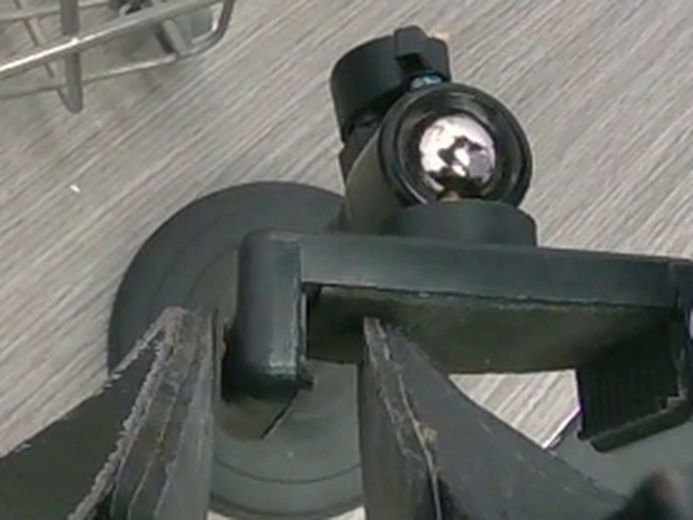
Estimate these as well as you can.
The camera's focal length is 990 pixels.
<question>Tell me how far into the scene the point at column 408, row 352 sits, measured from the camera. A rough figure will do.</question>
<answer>13 centimetres</answer>
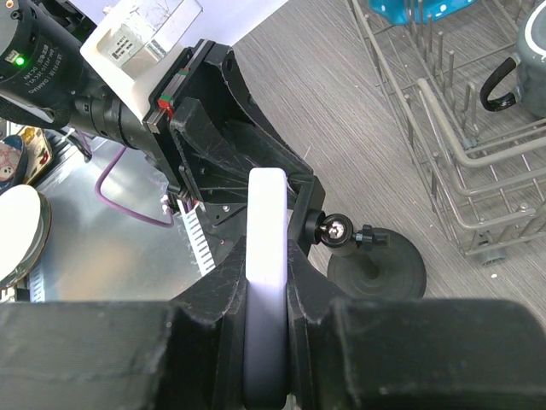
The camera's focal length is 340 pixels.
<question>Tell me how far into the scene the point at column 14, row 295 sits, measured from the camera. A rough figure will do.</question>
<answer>64 centimetres</answer>
